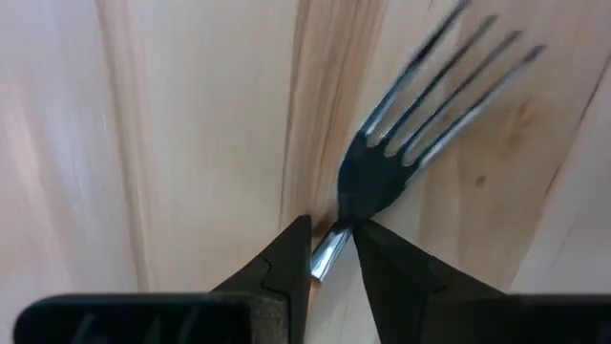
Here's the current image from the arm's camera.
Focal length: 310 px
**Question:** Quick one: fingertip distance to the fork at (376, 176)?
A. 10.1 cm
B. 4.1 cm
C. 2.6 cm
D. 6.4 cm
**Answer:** C.

